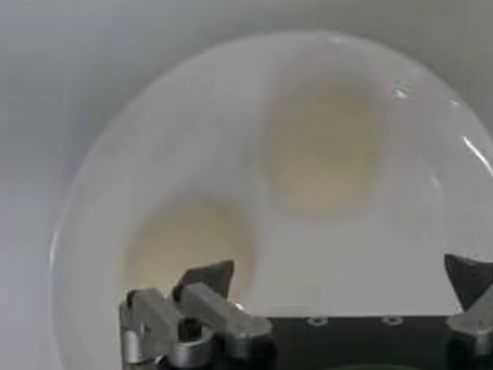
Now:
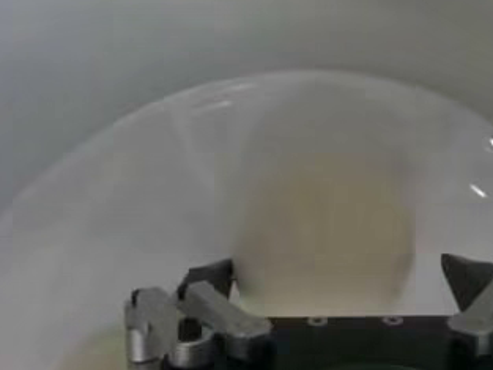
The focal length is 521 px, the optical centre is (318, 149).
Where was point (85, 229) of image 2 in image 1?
[165, 130]
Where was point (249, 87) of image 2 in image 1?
[277, 41]
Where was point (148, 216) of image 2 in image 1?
[206, 125]
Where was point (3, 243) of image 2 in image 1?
[113, 135]
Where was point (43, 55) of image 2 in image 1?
[137, 13]
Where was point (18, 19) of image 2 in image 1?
out of view
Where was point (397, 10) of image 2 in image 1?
out of view
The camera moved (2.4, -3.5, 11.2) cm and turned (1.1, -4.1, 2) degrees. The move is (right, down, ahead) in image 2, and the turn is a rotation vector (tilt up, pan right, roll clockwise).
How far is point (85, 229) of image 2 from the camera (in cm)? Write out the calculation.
In image 1: (165, 130)
Lens distortion: small
With the camera's turn undone = (165, 130) rotated by (-1.1, 4.1, -2) degrees = (204, 145)
Shift in x = 204 − 85 = 119 px
Pixels from centre = 204 − 318 = -114 px
Depth = (focal length × move right − pixels from centre × move ahead) / shift = (521 × 2.4 − (-114) × 11.2) / 119 = (1250.4 − (-1276.8)) / 119 = 2527.2 / 119 = 21.2 cm
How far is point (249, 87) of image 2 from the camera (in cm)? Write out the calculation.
In image 1: (277, 41)
Lens distortion: small
With the camera's turn undone = (277, 41) rotated by (-1.1, 4.1, -2) degrees = (311, 53)
Shift in x = 311 − 249 = 62 px
Pixels from centre = 311 − 318 = -7 px
Depth = (focal length × move right − pixels from centre × move ahead) / shift = (521 × 2.4 − (-7) × 11.2) / 62 = (1250.4 − (-78.4)) / 62 = 1328.8 / 62 = 21.4 cm
